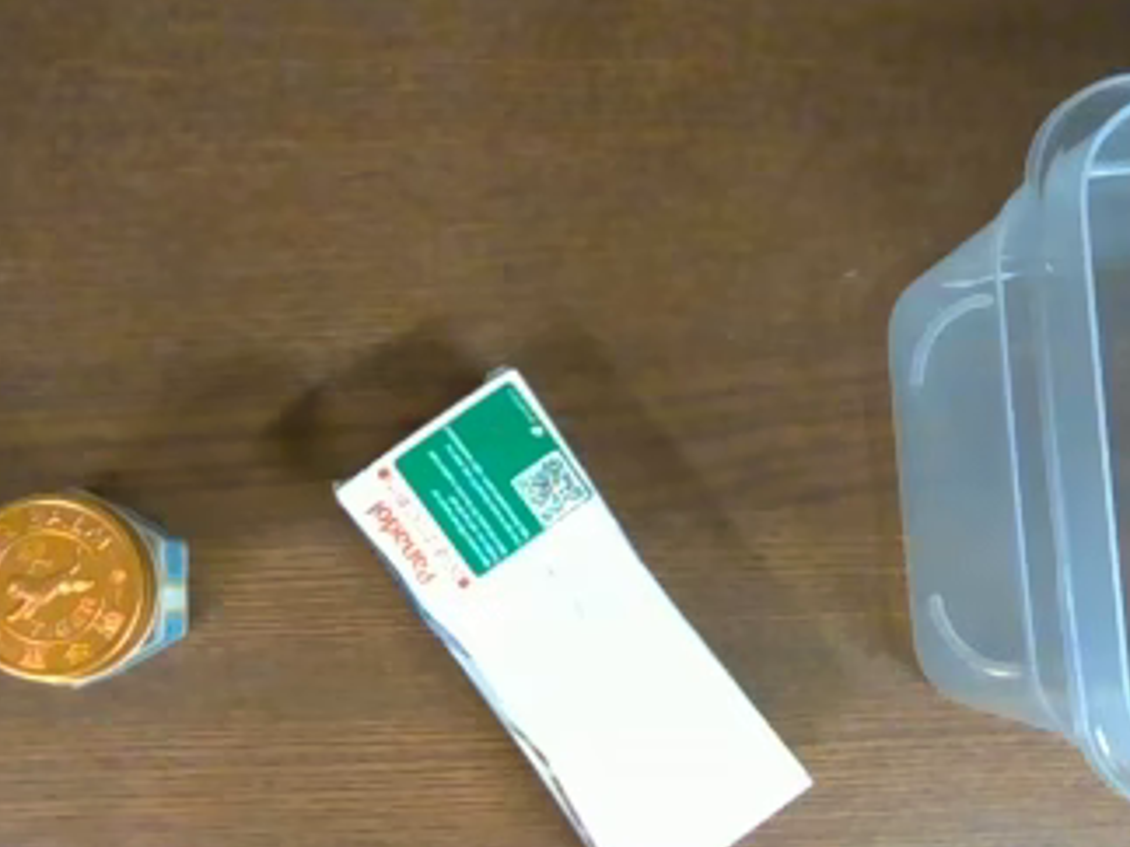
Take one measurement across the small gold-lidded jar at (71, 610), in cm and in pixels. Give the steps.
True size ≈ 4.0 cm
Edges: (71, 491), (71, 684)
Size in pixels = 684 - 491 = 193 px
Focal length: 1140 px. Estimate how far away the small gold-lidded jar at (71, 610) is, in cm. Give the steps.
Distance from the camera = focal length * true size / size in pixels = 1140 * 4.0 / 193 = 23.6 cm
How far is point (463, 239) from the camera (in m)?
0.294
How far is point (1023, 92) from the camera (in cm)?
30.5
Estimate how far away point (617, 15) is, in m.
0.298
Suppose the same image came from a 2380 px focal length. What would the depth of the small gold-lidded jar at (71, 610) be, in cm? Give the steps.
Distance from the camera = focal length * true size / size in pixels = 2380 * 4.0 / 193 = 49.3 cm
